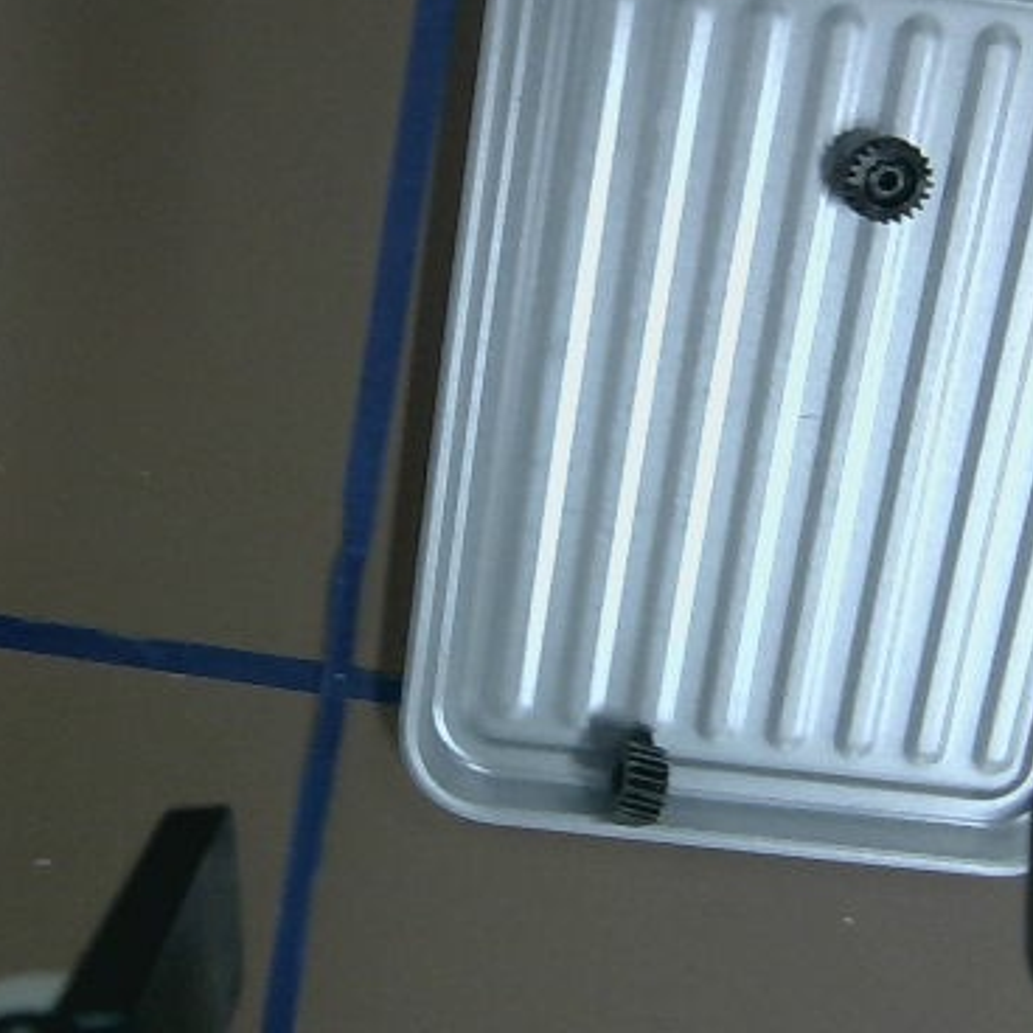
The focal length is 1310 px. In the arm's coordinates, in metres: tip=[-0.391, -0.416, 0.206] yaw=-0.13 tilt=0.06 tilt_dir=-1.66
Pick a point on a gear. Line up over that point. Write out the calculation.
Gear: at (880, 178)
Where the gripper would land: (570, 448)
Gap right in the image ≈ 0.081 m
Gap up in the image ≈ 0.071 m
Image right, in the arm's axes = (cos(yaw), sin(yaw)) = (cos(-0.13), sin(-0.13)) = (0.992, -0.130)
Image up, in the arm's axes = (-sin(yaw), cos(yaw)) = (0.130, 0.992)
Move = gap right * image right + gap up * image up = 0.081 * (0.992, -0.130) + 0.071 * (0.130, 0.992) = (0.090, 0.060) m
New position = tip + move = (-0.391, -0.416) + (0.090, 0.060) = (-0.301, -0.356) m
Distance to move = sqrt(0.090^2 + 0.060^2) = 0.108 m
Lined up before the move (within 0.02 m)? 0.108 >= 0.02, so no
